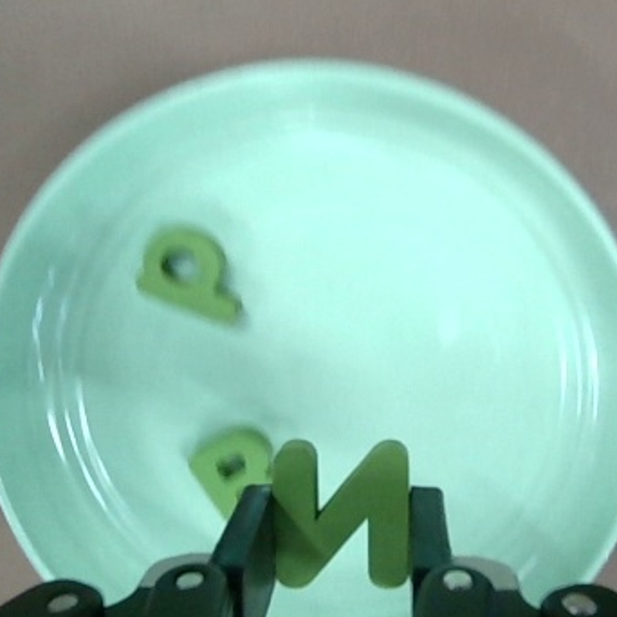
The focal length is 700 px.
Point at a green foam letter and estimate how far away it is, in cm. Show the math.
Pixel: (372, 497)
Opposite edges: (276, 514), (408, 514)
Size in pixels = 408 - 276 = 132 px
True size: about 2.8 cm
Distance = focal length * true size / size in pixels = 700 * 2.8 / 132 = 14.8 cm
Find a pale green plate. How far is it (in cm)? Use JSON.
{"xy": [433, 285], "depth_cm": 21.9}
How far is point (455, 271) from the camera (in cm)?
21.8
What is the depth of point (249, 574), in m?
0.129
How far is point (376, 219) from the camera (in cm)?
21.5
